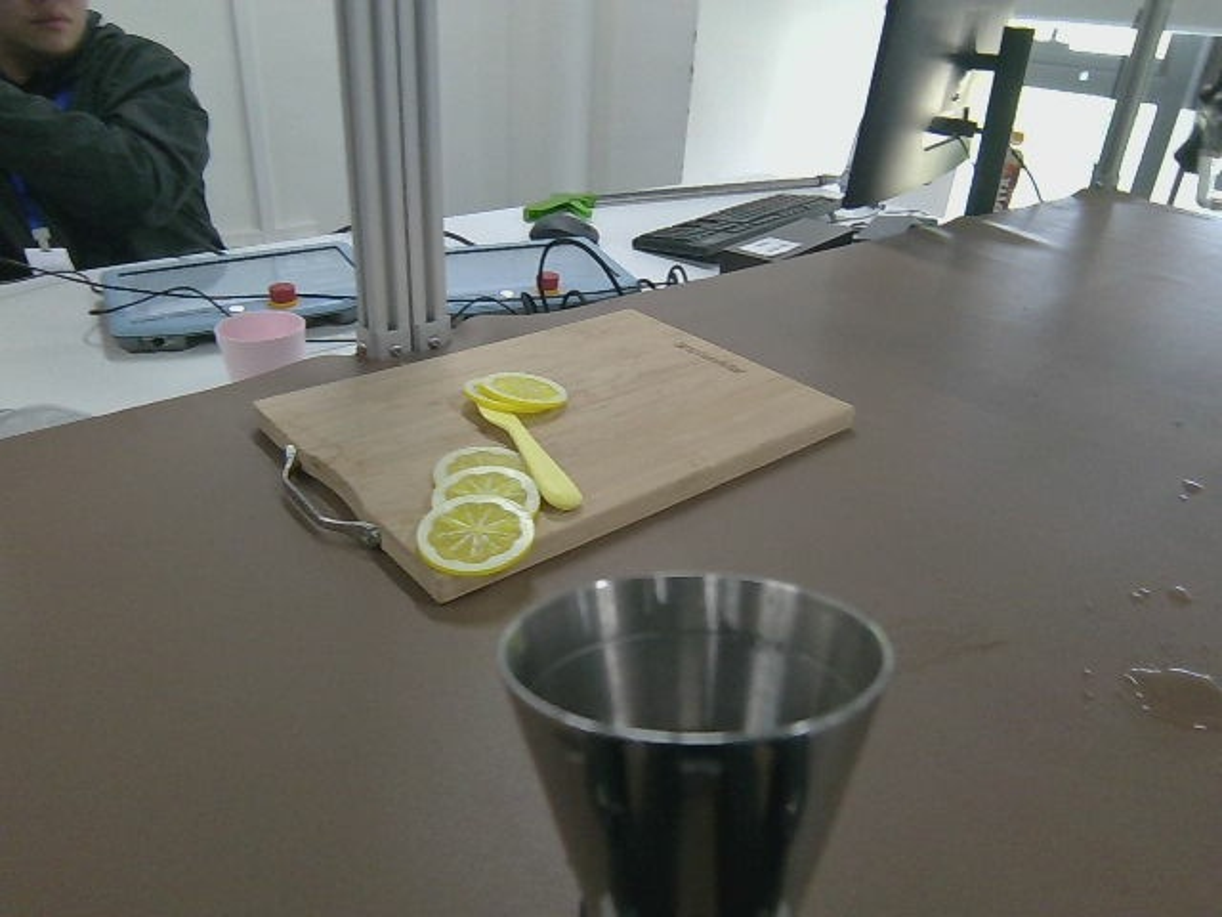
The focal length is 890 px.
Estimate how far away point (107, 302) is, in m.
0.994
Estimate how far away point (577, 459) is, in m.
0.530
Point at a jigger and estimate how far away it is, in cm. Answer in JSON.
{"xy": [694, 707], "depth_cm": 14.0}
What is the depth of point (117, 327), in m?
0.937
